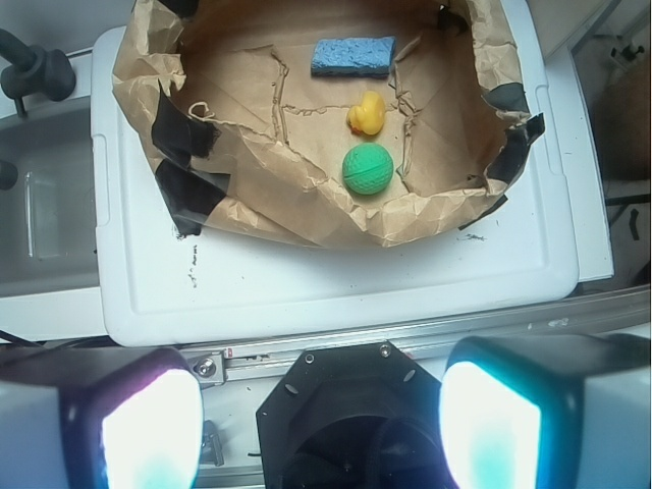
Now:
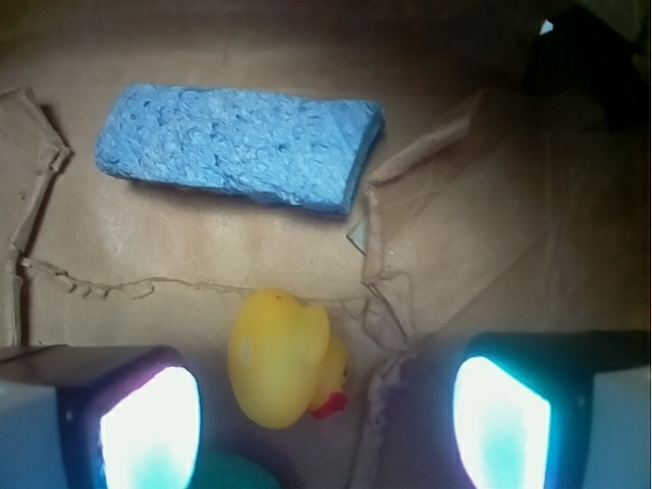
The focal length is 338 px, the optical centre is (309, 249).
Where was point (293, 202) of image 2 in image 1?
[375, 67]
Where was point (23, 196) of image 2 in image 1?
[273, 84]
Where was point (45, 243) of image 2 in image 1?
[285, 99]
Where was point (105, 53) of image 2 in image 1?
[294, 32]
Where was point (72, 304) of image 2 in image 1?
[299, 118]
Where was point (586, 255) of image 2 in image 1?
[468, 78]
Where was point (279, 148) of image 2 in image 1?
[369, 52]
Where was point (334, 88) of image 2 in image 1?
[377, 36]
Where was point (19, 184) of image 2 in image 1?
[271, 80]
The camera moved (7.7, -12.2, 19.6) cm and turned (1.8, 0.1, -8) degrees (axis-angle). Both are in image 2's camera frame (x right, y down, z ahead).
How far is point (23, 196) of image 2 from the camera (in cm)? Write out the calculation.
Match in image 1: (273, 84)
Lens distortion: too large to triangulate
Depth by eye ≈ 9.8 cm
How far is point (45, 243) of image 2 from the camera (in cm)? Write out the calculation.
Match in image 1: (285, 99)
Lens distortion: too large to triangulate
Depth by eye ≈ 9.8 cm
